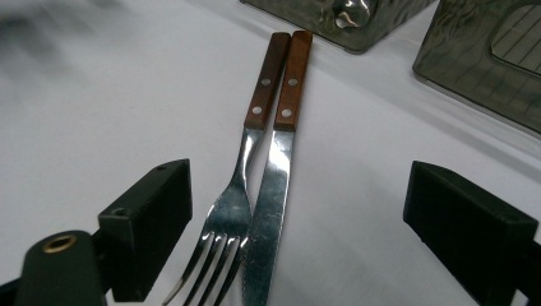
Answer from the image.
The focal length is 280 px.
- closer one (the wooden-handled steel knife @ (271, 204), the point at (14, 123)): wooden-handled steel knife @ (271, 204)
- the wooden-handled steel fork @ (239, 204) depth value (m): 0.140
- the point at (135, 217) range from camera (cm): 6.3
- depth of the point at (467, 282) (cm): 7.1
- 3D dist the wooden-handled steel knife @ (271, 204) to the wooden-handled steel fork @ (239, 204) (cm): 1.6
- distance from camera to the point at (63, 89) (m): 0.213
